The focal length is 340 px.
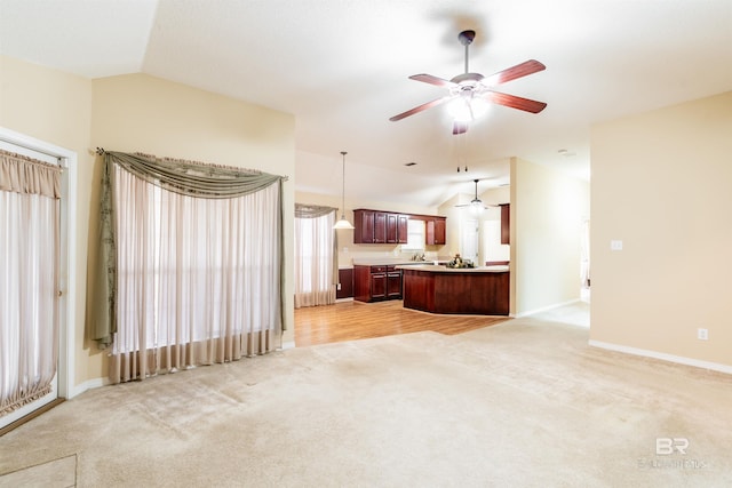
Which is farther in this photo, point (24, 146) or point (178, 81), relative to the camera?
point (178, 81)

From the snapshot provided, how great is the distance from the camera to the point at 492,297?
20.7ft

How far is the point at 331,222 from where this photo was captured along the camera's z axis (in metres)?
7.72

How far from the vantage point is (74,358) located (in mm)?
2918

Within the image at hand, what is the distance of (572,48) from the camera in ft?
9.04

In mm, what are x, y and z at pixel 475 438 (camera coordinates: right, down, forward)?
(737, 1312, 2283)

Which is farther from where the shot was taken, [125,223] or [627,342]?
[627,342]

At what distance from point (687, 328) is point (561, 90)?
3.02 m

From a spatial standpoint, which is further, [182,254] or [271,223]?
[271,223]

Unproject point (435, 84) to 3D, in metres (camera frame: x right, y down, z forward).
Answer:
(0.51, -1.18, 2.49)

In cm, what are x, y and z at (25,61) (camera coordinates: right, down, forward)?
(-251, -135, 249)

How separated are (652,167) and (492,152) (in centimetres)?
232

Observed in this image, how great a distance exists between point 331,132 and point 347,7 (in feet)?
8.71

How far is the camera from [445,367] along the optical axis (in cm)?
361

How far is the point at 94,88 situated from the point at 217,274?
80.4 inches

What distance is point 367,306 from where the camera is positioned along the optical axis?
739 cm

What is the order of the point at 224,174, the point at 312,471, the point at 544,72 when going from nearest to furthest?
the point at 312,471 → the point at 544,72 → the point at 224,174

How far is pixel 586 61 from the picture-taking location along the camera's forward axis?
295 centimetres

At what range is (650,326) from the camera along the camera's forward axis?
4.06 meters

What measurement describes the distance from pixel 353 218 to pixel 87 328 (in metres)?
5.77

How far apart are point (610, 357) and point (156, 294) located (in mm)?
5096

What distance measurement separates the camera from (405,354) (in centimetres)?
403

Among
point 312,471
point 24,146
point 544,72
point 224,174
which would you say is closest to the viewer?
point 312,471
